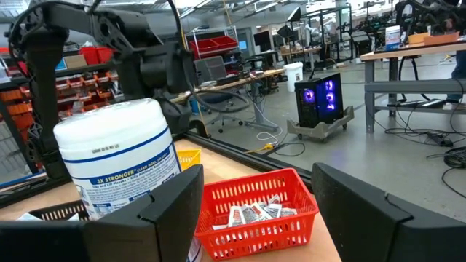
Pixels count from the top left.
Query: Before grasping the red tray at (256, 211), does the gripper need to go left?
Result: no
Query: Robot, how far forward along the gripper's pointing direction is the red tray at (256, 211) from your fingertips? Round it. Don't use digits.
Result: eighteen centimetres
